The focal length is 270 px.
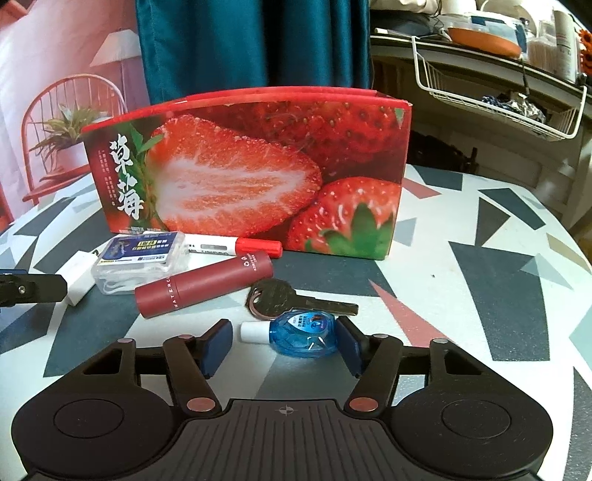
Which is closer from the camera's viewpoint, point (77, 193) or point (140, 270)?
point (140, 270)

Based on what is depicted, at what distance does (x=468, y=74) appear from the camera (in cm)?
37.7

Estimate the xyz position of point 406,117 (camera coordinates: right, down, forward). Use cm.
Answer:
(7.9, -9.1, 15.0)

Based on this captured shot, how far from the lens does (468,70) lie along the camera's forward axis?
0.35m

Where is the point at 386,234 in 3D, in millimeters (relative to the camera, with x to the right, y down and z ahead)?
(80, -19, 205)

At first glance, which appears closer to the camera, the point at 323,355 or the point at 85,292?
the point at 323,355

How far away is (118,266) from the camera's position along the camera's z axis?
0.19 m

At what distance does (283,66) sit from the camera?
407 mm

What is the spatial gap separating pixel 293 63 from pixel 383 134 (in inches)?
13.98

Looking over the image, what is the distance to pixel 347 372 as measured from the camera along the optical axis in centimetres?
14.2

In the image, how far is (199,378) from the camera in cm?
6.7

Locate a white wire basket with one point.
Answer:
(500, 93)

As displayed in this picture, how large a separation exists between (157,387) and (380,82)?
93.5cm

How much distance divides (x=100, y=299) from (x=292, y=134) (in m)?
0.20

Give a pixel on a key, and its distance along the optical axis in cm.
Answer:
[289, 296], 18.2 cm

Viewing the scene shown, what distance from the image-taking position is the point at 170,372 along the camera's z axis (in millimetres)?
69

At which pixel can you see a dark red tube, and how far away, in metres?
[204, 289], 0.183 metres

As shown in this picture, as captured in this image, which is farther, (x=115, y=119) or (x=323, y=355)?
(x=115, y=119)

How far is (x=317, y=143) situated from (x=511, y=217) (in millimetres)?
313

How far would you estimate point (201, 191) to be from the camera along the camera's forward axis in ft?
0.72

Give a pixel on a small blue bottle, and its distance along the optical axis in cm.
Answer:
(303, 333), 13.8 cm
